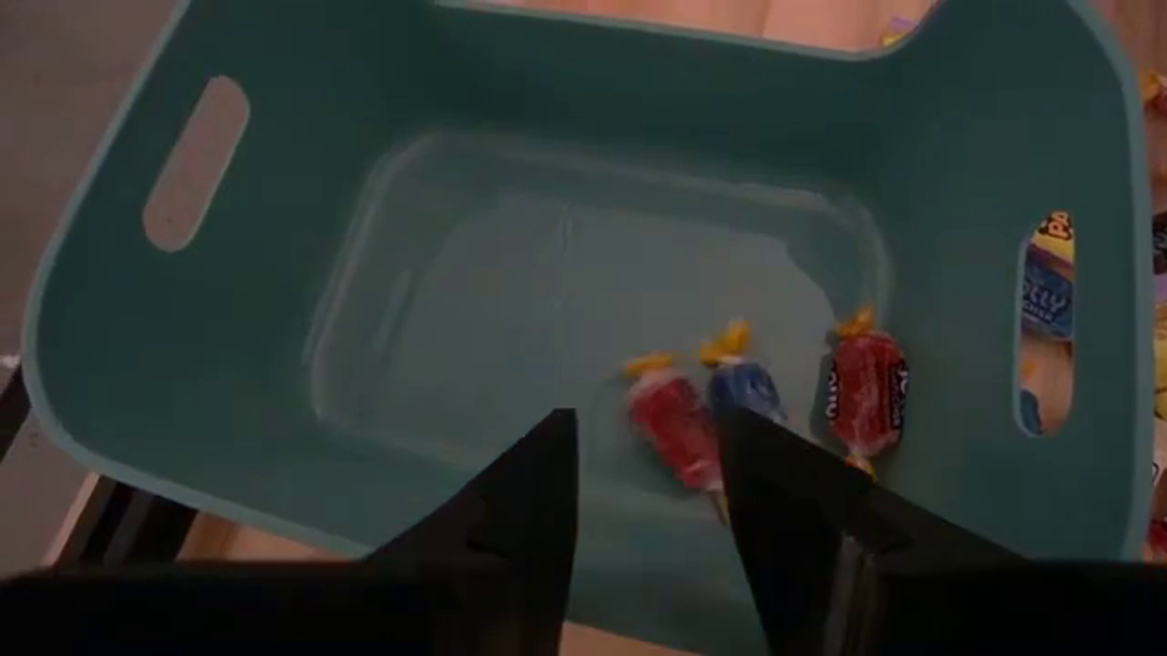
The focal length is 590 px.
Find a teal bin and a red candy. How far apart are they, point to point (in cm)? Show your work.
Teal bin: at (533, 190), depth ~ 20.0 cm
Red candy: at (868, 367), depth ~ 16.3 cm
Gap across the image ~ 11.2 cm
Depth gap = 20.0 - 16.3 = 3.7 cm
Straight-line distance = sqrt(gap across the image**2 + depth gap**2) = sqrt(11.2**2 + 3.7**2) = 11.8 cm
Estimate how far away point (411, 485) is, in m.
0.158
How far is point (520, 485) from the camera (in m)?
0.074
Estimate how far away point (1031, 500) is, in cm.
10.9
